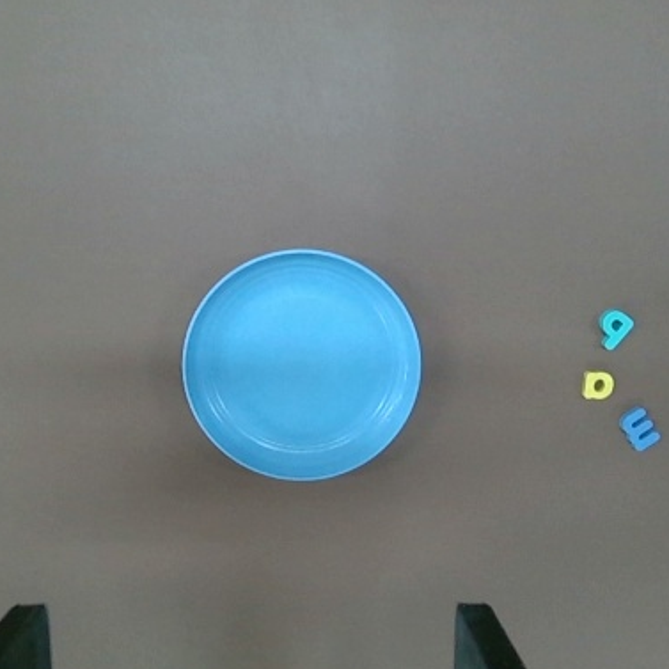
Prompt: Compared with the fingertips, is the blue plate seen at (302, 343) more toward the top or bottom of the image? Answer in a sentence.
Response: The blue plate seen at (302, 343) is nearer the top of the image than the fingertips.

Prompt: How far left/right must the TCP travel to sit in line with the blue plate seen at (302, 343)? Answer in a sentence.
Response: The sideways correction needed to align the end effector with the blue plate seen at (302, 343) is 1.3 centimetres to the right.

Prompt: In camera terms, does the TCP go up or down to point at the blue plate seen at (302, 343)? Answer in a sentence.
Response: In the wrist camera frame, the gripper points at the blue plate seen at (302, 343) by going up.

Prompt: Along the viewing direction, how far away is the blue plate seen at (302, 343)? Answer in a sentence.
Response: The z-distance from the camera to the blue plate seen at (302, 343) is 58.7 centimetres.

